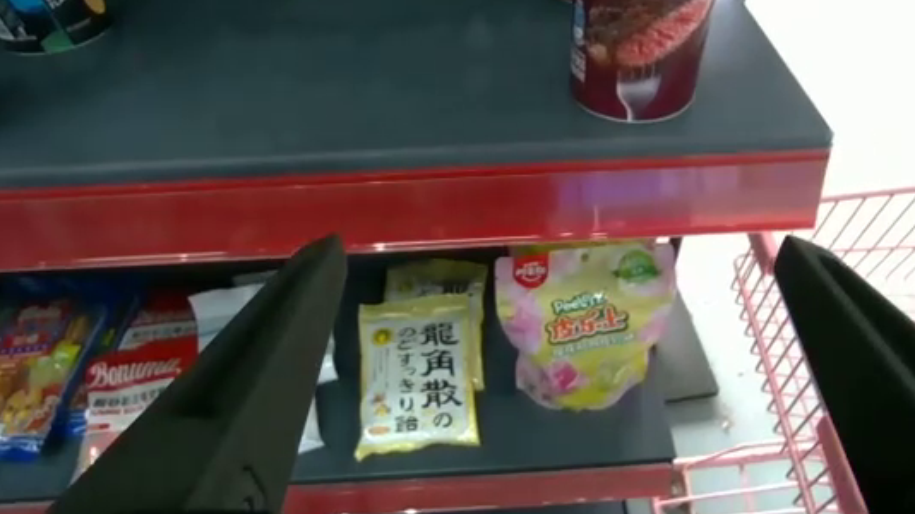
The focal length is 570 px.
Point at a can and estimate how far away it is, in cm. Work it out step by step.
Location: (641, 12)
Endpoints: (573, 42), (703, 42)
Span in pixels = 703 − 573 = 130 px
Actual span ≈ 5.9 cm
Depth = focal length × actual span ÷ span in pixels = 570 × 5.9 ÷ 130 = 25.9 cm
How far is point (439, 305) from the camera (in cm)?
68.9
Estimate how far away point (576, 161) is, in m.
0.267
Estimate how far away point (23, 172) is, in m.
0.268
